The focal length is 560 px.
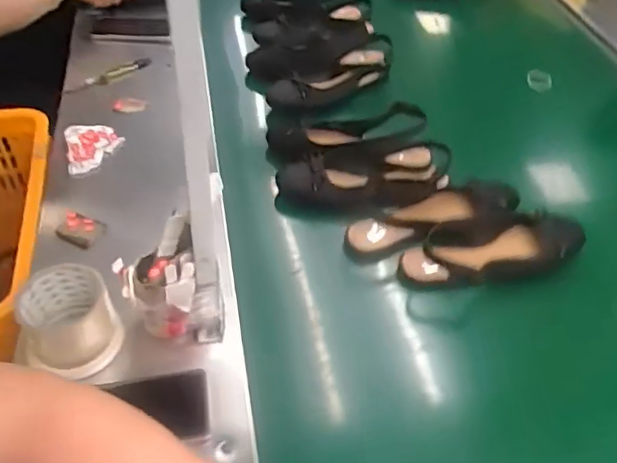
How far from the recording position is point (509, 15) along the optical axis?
4.763ft

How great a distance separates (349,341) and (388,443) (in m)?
0.273

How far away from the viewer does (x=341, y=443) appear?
4.720 ft

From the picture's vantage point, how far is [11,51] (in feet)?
4.252

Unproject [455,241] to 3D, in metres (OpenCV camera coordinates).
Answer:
(0.206, 0.014, 0.782)

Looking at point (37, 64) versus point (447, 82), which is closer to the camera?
point (37, 64)

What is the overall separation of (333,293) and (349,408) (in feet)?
0.991

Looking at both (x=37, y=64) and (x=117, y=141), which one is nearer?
(x=117, y=141)

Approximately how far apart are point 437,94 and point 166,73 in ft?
3.000

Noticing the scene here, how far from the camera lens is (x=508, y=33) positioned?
1.487 m

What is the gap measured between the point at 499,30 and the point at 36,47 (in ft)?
3.762

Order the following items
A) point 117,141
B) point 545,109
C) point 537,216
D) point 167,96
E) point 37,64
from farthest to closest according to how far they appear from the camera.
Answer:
1. point 545,109
2. point 37,64
3. point 167,96
4. point 117,141
5. point 537,216

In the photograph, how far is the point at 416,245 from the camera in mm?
755

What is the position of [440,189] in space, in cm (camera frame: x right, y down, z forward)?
(19.4, -6.1, 82.2)

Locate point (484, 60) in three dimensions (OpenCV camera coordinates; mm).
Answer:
(490, -476, 1555)

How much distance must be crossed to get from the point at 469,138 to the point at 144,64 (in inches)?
41.70

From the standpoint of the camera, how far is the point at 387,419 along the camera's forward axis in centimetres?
140.9

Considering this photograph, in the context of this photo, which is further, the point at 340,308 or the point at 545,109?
the point at 545,109

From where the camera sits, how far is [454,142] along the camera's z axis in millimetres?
1746

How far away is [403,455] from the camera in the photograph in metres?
1.420

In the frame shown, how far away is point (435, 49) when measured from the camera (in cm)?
157.5

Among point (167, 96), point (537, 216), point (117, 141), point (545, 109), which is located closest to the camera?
point (537, 216)

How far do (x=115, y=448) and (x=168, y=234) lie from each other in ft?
0.811
